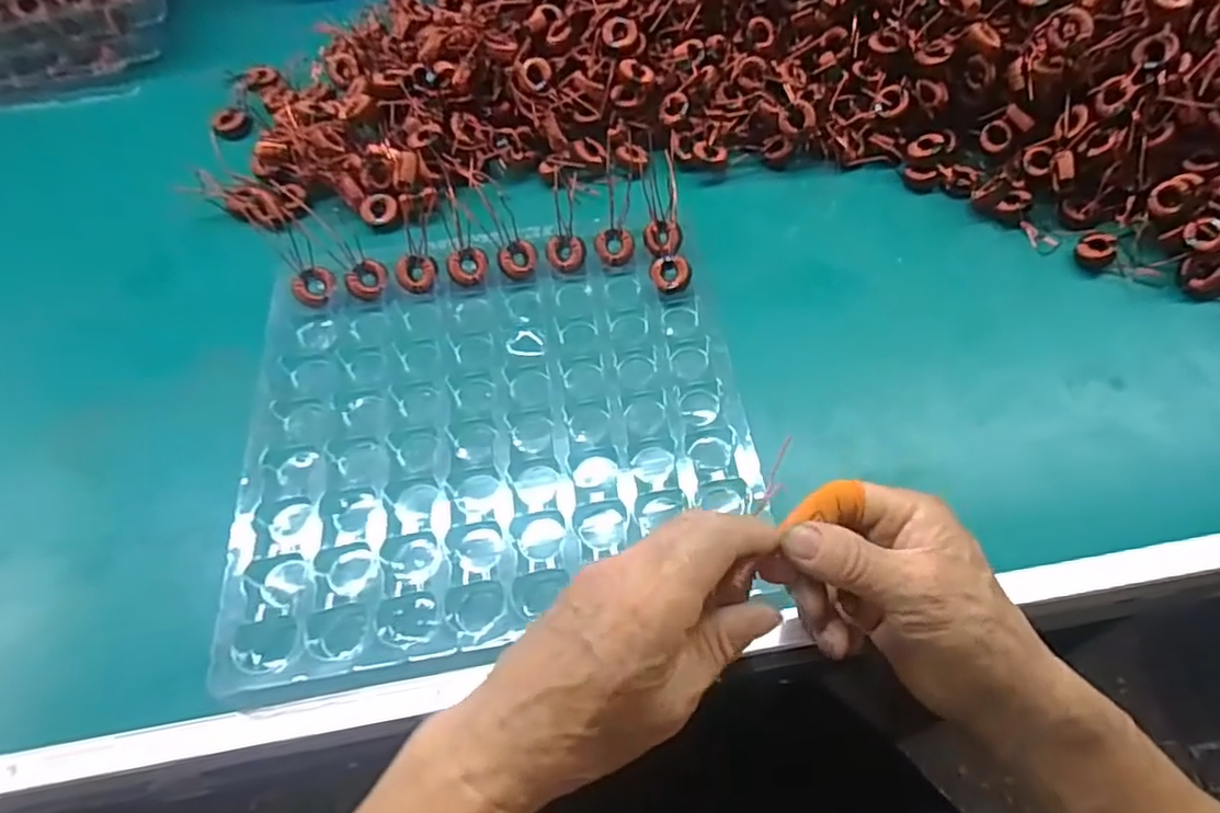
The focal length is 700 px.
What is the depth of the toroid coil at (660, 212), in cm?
49.7
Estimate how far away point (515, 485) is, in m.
0.414
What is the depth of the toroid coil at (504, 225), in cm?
48.6
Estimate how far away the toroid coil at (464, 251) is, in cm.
48.5
